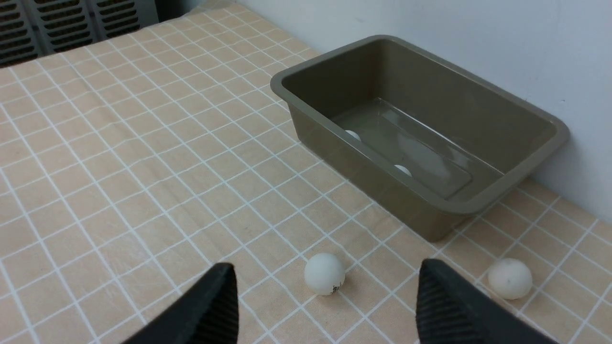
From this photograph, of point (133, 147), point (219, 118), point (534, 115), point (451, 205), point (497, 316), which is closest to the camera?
point (497, 316)

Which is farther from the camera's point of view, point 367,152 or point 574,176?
point 574,176

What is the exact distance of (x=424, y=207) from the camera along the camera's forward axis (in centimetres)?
43.0

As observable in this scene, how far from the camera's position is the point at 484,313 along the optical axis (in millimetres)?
86

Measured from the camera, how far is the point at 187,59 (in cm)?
73.7

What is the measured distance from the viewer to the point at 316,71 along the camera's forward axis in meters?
0.580

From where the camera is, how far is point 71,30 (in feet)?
3.032

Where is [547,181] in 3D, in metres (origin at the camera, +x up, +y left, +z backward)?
(-0.002, -0.294, -0.552)

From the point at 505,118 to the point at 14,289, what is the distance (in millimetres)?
566

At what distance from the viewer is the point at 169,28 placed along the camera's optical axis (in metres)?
0.811

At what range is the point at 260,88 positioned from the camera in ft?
2.247

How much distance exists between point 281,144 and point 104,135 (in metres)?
0.237

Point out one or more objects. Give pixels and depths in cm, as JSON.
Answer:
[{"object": "marked ball", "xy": [325, 273], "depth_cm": 40.7}]

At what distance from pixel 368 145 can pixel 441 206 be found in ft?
0.702

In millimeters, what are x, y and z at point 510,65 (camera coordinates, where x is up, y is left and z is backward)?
(138, -235, -524)

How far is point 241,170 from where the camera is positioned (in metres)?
0.550

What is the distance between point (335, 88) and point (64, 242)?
0.386 m

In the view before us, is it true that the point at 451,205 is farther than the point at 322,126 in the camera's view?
No
